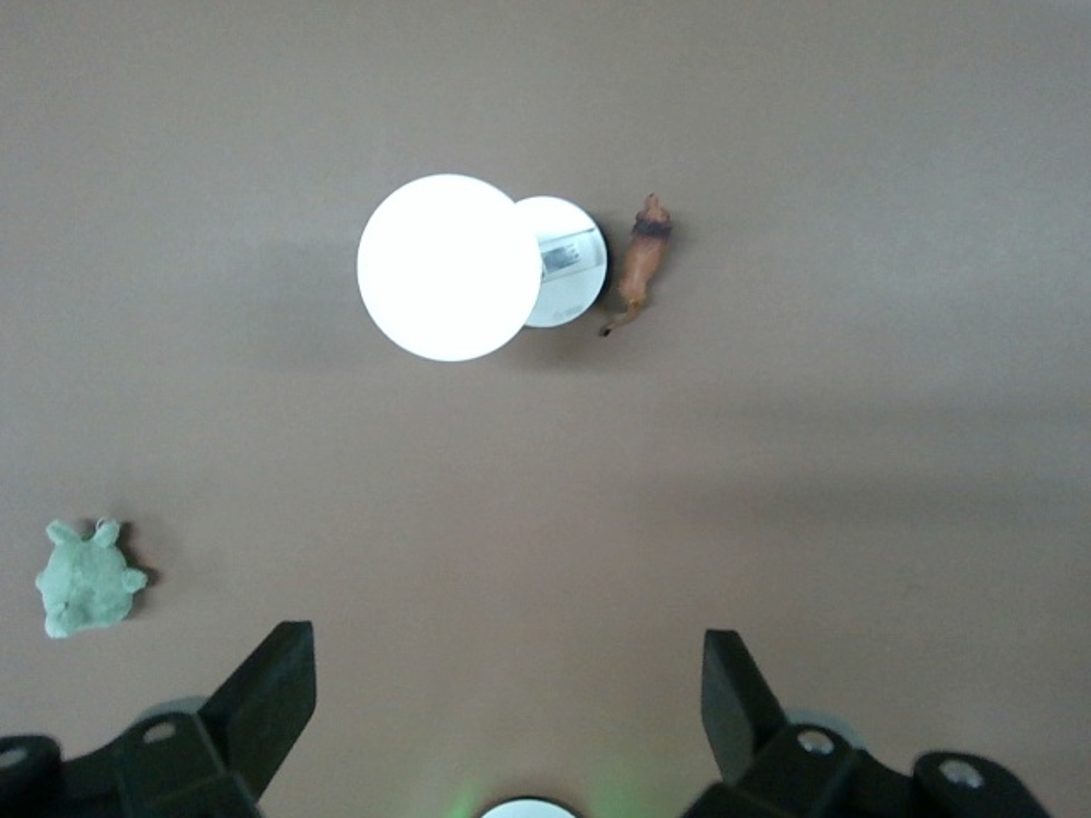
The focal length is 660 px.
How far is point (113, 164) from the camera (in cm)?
63.7
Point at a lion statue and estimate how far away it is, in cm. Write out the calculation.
Pixel: (643, 264)
Endpoints: (625, 323), (660, 204)
Size in the image = √((660 - 625)² + (323 - 204)²) = 124 px
Physical size ≈ 11.2 cm
Depth = focal length × physical size / size in the image = 660 × 11.2 / 124 = 59.6 cm
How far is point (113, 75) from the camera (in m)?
0.624
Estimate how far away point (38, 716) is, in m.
0.737
